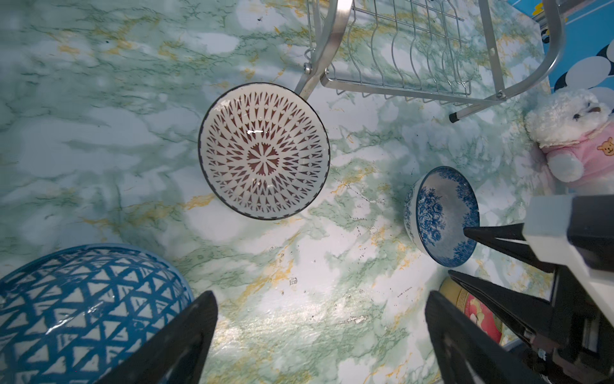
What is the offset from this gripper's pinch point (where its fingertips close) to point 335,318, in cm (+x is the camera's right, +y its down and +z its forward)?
(2.2, 10.3, 16.0)

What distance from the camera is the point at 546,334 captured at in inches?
6.10

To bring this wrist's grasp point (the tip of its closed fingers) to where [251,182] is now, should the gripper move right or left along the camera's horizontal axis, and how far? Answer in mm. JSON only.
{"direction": "left", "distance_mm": 67}

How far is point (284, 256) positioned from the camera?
9.47 inches

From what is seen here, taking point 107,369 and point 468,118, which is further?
point 468,118

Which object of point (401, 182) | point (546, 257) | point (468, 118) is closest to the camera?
point (546, 257)

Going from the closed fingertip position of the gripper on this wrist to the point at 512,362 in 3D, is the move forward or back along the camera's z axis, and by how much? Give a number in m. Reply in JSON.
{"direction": "back", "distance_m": 0.035}

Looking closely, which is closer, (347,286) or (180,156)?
(180,156)

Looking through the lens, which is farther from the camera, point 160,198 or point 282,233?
point 282,233

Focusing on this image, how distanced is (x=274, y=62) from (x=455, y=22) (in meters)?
0.425

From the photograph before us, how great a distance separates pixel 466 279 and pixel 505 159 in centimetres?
38.2

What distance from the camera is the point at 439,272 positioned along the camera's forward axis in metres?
0.338

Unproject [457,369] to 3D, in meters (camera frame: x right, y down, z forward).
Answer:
(0.051, 0.064, 0.077)

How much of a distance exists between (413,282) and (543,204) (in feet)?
0.698

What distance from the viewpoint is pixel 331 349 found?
248 mm

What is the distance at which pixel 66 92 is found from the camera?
0.600 ft

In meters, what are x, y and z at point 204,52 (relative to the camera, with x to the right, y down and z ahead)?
(-0.123, -0.130, 0.233)

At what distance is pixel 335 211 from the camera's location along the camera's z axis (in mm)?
274

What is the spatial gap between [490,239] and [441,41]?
37.8 cm

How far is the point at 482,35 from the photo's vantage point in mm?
490

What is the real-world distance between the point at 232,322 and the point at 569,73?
3.365ft

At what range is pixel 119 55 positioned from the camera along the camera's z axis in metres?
0.201

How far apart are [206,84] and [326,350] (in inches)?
12.11

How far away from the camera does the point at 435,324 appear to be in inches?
3.46

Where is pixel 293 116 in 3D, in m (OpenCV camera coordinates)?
(-0.025, -0.062, 0.224)

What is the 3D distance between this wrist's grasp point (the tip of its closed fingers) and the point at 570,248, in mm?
144

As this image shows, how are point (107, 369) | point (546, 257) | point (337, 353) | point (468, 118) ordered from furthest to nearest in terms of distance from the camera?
point (468, 118) → point (337, 353) → point (107, 369) → point (546, 257)
